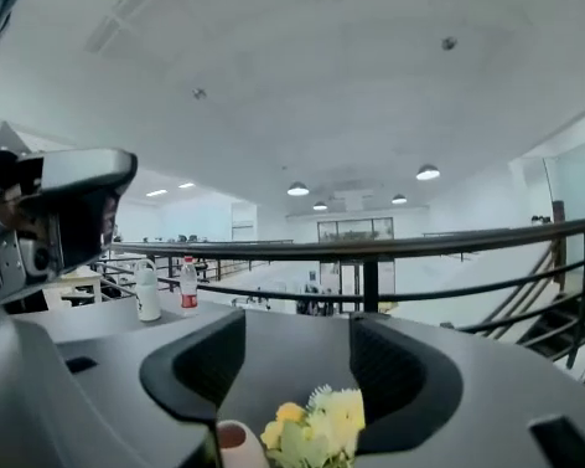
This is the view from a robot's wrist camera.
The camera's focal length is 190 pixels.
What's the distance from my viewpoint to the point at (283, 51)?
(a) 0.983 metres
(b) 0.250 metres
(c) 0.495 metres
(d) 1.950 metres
(d) 1.950 metres
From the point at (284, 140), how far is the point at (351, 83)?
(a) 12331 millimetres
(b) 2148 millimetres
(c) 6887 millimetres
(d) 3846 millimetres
(b) 2148 millimetres
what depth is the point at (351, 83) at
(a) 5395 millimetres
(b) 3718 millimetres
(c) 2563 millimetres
(c) 2563 millimetres
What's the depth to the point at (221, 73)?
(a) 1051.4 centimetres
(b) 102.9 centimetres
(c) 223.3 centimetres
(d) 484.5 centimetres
(c) 223.3 centimetres
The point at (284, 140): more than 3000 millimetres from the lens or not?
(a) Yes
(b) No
(a) Yes
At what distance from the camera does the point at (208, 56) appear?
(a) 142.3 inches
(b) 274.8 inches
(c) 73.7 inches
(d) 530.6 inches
(c) 73.7 inches
